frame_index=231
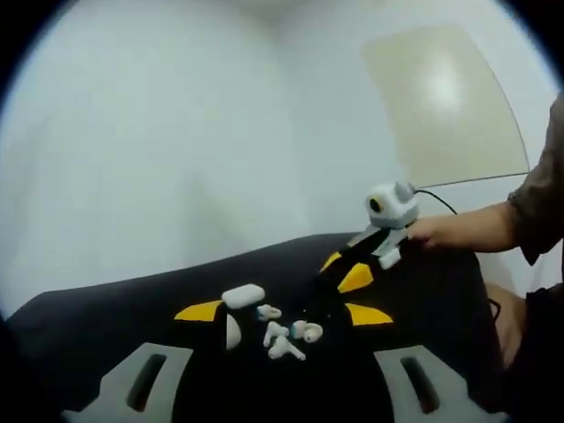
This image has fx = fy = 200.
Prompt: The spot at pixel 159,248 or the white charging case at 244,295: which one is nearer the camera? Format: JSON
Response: {"estimate": "white charging case at 244,295"}

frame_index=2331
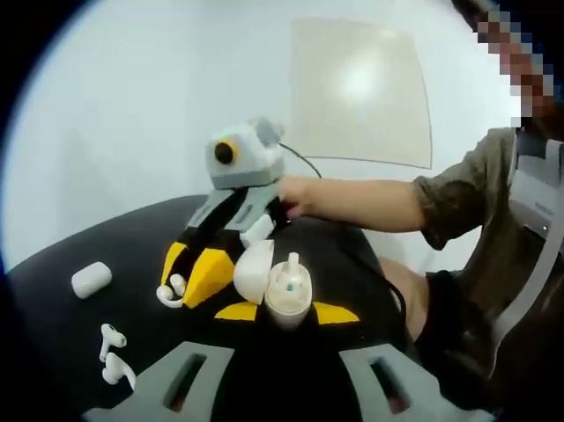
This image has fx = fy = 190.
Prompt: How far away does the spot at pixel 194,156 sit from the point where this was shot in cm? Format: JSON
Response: {"estimate_cm": 76.0}

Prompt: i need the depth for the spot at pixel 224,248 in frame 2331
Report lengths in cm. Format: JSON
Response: {"estimate_cm": 13.0}

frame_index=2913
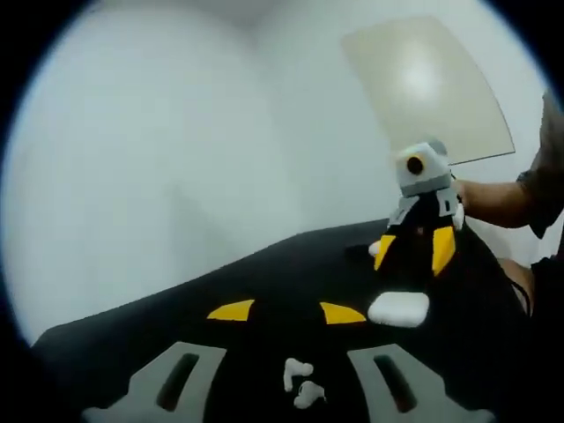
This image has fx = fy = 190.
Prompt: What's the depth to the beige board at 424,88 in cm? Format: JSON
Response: {"estimate_cm": 45.0}

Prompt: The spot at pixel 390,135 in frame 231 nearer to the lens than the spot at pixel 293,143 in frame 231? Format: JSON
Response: {"estimate": true}

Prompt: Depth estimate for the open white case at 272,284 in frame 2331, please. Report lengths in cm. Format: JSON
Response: {"estimate_cm": 10.4}

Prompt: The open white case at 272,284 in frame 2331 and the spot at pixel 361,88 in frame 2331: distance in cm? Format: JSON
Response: {"estimate_cm": 77.7}

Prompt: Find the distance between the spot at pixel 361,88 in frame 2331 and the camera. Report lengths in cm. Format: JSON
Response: {"estimate_cm": 57.2}

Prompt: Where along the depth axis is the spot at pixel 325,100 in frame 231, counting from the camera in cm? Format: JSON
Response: {"estimate_cm": 84.9}

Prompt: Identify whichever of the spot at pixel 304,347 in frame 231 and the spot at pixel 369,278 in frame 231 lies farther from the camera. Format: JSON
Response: {"estimate": "spot at pixel 369,278 in frame 231"}

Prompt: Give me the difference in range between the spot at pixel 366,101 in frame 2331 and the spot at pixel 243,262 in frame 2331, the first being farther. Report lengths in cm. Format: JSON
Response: {"estimate_cm": 47.9}

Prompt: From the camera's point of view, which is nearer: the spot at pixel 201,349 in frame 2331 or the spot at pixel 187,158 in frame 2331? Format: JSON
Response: {"estimate": "spot at pixel 201,349 in frame 2331"}

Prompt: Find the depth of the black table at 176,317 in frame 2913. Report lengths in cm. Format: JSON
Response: {"estimate_cm": 24.2}

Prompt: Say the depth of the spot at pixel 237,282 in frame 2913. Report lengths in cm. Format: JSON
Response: {"estimate_cm": 38.4}

